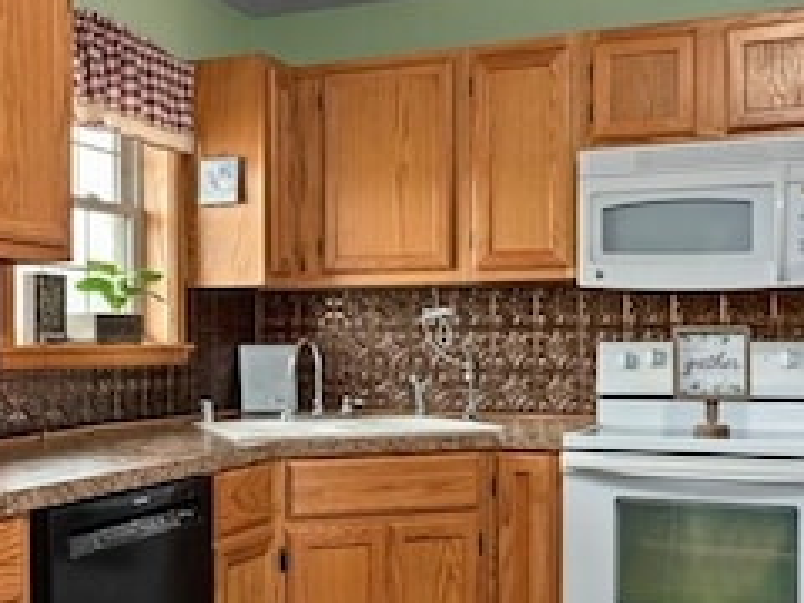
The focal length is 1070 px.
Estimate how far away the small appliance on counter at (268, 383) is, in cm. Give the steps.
Edges: (266, 343), (266, 416)
Physical span ~ 25.8 cm
Span in pixels = 416 - 343 = 73 px
Distance = focal length * physical span / span in pixels = 1070 * 25.8 / 73 = 378.2 cm
